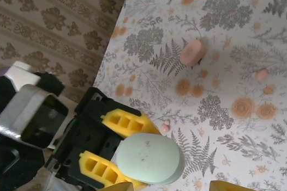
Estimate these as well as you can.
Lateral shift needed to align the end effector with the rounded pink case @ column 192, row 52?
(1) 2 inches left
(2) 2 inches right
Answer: 2
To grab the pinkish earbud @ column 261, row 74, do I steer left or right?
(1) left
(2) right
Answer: 2
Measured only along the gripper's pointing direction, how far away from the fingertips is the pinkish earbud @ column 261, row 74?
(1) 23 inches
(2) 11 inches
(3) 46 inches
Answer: 2
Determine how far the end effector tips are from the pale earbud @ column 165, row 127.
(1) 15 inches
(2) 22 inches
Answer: 1
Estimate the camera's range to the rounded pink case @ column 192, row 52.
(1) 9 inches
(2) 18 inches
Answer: 2
